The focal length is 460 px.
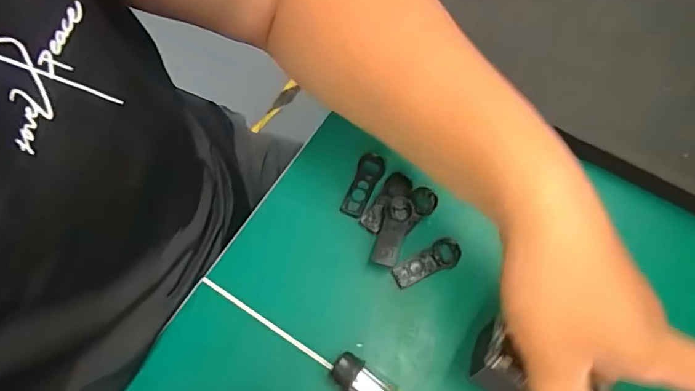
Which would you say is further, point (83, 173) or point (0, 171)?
point (83, 173)

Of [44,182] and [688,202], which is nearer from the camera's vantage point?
[44,182]

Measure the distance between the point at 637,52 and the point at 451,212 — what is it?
23.1cm

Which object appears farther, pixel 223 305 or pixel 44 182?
pixel 223 305

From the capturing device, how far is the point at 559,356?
0.22m

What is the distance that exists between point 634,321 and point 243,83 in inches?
29.24

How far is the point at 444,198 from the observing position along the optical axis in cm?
36.6

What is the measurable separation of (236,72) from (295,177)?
0.51m

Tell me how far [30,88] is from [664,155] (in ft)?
1.40

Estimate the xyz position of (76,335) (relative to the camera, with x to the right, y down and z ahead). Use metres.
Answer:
(-0.158, 0.082, 0.276)

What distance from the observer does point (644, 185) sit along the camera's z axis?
37.0cm

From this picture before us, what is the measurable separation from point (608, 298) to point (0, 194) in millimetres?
277

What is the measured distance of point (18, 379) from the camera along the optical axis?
0.801ft

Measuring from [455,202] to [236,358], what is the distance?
0.22 metres

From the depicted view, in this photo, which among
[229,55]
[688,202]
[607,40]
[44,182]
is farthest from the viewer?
[229,55]

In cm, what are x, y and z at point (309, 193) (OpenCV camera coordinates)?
(-3.1, -0.2, 38.3)

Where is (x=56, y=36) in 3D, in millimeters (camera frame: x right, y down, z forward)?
(-121, -67, 196)

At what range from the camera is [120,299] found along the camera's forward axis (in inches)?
11.93

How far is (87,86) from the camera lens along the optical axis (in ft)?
0.71

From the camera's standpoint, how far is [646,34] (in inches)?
15.47

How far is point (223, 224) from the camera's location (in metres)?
0.39

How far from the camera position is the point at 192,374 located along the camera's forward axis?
14.43 inches

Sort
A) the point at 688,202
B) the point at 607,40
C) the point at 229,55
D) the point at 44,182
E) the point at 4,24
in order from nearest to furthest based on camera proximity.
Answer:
1. the point at 4,24
2. the point at 44,182
3. the point at 688,202
4. the point at 607,40
5. the point at 229,55
